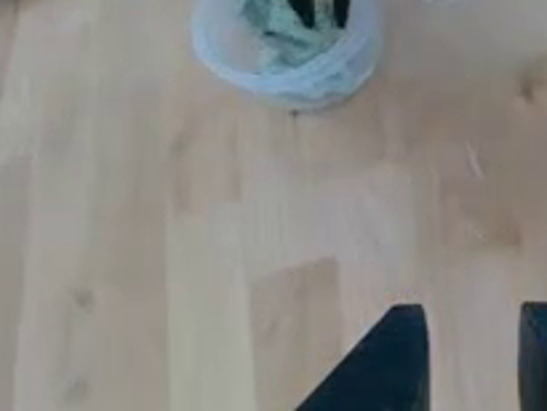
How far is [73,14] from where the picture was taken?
61.1 cm

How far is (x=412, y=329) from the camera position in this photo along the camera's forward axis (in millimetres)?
96

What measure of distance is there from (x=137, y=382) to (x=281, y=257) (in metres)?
0.097

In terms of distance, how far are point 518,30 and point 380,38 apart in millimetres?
76

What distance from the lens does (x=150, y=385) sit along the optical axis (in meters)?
0.451

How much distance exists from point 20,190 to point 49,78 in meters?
0.083

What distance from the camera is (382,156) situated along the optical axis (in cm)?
45.0

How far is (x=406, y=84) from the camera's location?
463 mm

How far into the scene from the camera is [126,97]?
55.1cm

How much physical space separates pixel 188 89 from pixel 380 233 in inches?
6.63

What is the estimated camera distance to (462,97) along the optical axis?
1.458ft

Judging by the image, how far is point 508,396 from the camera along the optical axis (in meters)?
0.368

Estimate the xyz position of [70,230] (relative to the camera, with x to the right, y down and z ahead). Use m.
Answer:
(-0.115, 0.014, 0.521)

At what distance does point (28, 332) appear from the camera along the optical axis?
0.501 meters

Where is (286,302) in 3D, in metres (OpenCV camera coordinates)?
(0.008, 0.048, 0.437)

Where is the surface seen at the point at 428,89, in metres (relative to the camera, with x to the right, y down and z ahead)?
(0.084, -0.062, 0.456)

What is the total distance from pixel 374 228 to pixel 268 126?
97 millimetres
